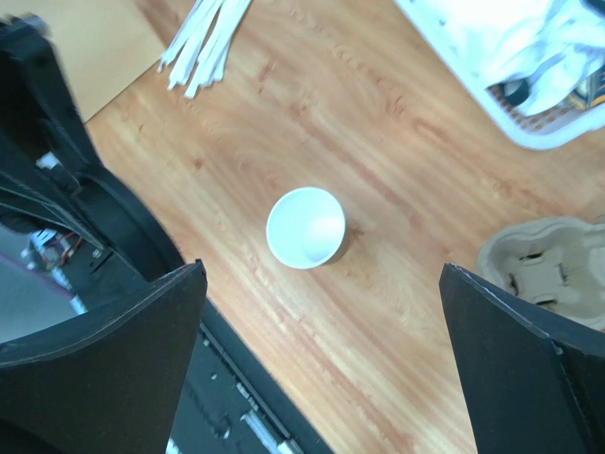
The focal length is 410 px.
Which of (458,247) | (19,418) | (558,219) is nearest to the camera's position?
(19,418)

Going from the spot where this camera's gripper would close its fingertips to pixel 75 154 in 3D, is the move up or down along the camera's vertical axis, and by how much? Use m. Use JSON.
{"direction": "up", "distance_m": 0.061}

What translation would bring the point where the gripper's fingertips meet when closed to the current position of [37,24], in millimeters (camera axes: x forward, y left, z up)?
(75, 150, 126)

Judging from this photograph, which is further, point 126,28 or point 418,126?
point 126,28

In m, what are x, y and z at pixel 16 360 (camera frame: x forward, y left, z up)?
(0.063, 0.043, -0.020)

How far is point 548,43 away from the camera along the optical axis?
0.424 m

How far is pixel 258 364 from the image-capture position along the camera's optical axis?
0.524 m

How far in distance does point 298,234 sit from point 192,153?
0.727 ft

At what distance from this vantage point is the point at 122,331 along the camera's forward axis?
91 mm

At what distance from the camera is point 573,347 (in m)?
0.071

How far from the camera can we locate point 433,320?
46.4 cm

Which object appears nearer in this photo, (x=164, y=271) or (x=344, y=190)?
(x=164, y=271)

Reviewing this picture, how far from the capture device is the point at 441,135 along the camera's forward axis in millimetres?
504

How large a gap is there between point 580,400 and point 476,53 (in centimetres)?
46.1

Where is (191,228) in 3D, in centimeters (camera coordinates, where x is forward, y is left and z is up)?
(59.2, 15.7, -0.2)

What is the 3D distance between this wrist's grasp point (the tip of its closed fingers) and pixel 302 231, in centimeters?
37.7

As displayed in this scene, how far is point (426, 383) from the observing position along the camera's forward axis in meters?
0.453

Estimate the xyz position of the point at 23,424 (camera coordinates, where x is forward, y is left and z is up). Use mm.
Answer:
(64, 43, -30)

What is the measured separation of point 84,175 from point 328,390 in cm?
36.6

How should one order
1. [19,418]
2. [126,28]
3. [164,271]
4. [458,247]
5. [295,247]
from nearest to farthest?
[19,418], [164,271], [458,247], [295,247], [126,28]

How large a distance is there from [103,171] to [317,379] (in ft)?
1.158

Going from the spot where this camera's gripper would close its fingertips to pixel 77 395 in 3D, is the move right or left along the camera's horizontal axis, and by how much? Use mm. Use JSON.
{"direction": "left", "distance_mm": 48}

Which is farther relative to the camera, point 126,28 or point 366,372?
point 126,28

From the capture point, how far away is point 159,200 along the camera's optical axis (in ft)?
2.032

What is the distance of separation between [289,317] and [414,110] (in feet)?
1.025

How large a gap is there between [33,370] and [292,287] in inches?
18.34

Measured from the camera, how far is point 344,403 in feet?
1.564
